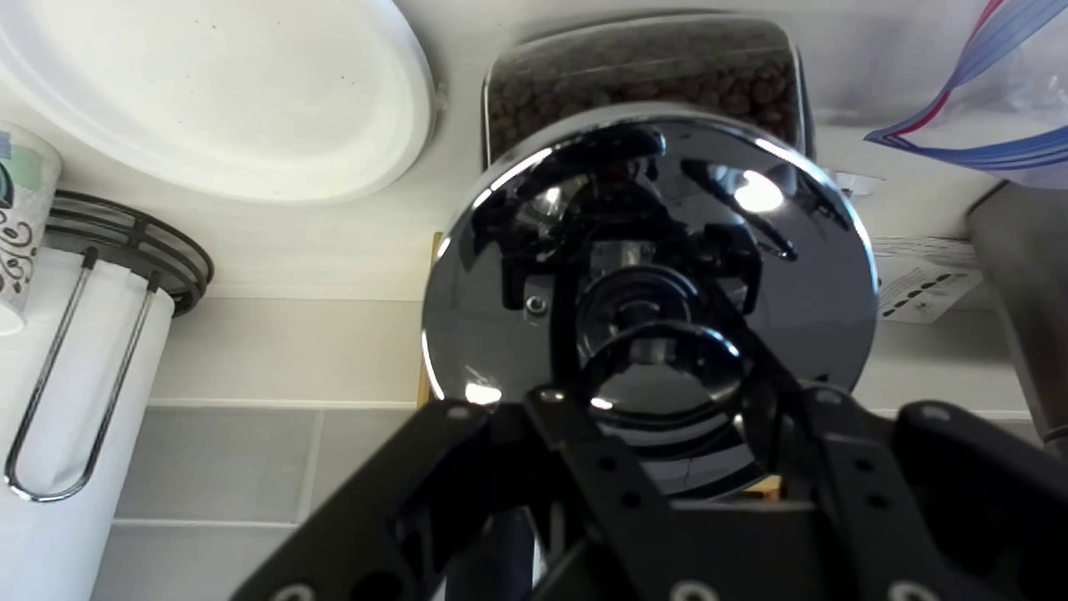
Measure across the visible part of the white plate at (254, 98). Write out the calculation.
Actual size: about 22.6 cm
Opposite edges: (27, 101), (430, 101)
Size in the image = 430 - 27 = 403 px
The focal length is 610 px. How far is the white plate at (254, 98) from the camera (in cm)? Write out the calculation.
Distance from the camera = focal length * actual size / size in the image = 610 * 22.6 / 403 = 34.2 cm
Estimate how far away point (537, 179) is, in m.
0.172
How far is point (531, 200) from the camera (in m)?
0.175
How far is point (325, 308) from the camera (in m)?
0.590
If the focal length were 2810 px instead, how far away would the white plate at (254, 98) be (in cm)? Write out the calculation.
Distance from the camera = focal length * actual size / size in the image = 2810 * 22.6 / 403 = 157.6 cm
